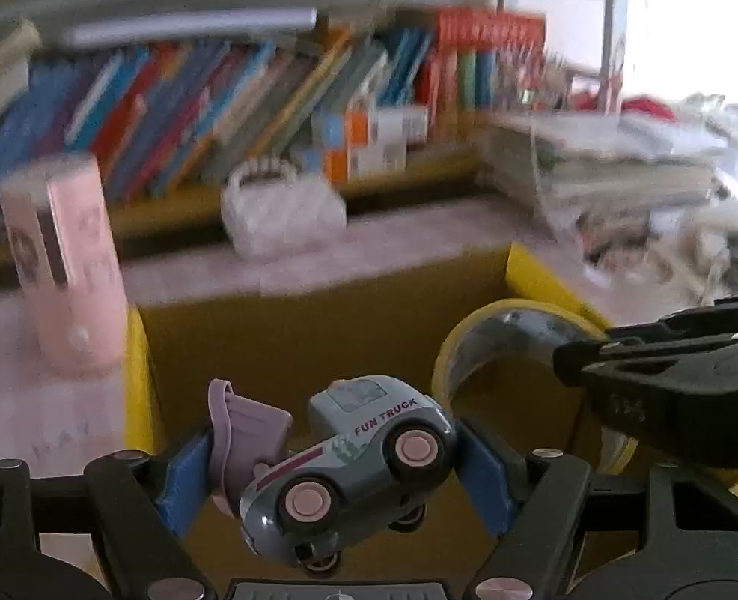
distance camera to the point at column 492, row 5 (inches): 36.5
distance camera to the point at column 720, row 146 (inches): 24.2
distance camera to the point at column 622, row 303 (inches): 20.2
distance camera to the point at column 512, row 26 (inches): 30.9
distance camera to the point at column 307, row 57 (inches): 25.8
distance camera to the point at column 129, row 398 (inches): 8.8
